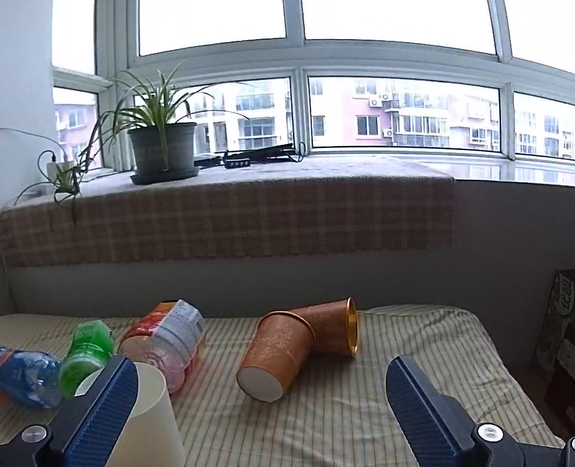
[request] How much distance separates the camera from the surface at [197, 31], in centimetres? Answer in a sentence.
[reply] The distance from the camera to the surface at [197, 31] is 119.9 centimetres.
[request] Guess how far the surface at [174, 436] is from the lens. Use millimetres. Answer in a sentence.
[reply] From the lens, the surface at [174, 436] is about 238 millimetres away.
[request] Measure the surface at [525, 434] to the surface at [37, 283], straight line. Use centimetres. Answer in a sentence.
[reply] The actual distance between the surface at [525, 434] and the surface at [37, 283] is close to 85.1 centimetres.
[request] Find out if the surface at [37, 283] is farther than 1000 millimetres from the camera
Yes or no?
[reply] no
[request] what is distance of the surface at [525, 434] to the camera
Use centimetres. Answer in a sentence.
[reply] The surface at [525, 434] has a depth from the camera of 24.9 centimetres.
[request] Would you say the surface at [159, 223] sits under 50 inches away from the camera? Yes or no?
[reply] yes
